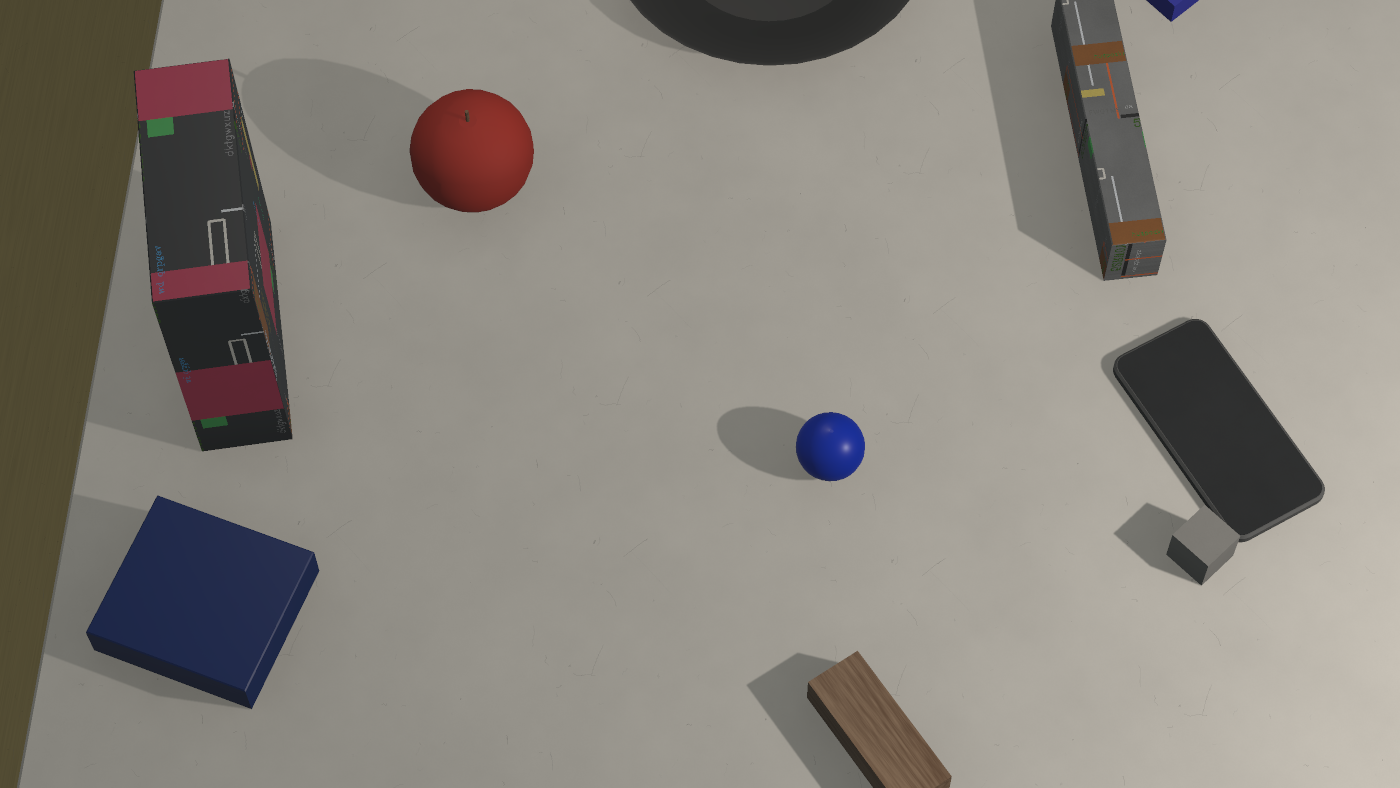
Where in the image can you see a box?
(1108, 138)

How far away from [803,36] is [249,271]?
0.467m

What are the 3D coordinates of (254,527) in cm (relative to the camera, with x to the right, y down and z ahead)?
(-27.5, 8.2, 188.0)

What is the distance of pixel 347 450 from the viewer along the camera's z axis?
6.248 ft

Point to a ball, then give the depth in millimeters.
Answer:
[830,446], 1859 millimeters

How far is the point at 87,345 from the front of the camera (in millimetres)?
2871

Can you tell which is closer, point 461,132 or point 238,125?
point 238,125

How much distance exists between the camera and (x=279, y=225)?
197.9cm

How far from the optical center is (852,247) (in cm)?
197.0

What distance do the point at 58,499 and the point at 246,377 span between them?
1026mm

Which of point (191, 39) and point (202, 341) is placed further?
point (191, 39)

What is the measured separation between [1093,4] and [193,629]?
27.95 inches

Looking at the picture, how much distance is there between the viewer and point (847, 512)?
1.883 meters

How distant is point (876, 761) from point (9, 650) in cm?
119.1

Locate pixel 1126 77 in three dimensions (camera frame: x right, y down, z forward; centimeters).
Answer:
(27.6, -20.5, 197.4)

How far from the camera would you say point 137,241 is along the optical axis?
197.4cm

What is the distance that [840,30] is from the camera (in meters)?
2.029

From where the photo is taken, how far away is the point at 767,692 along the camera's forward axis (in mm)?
1829
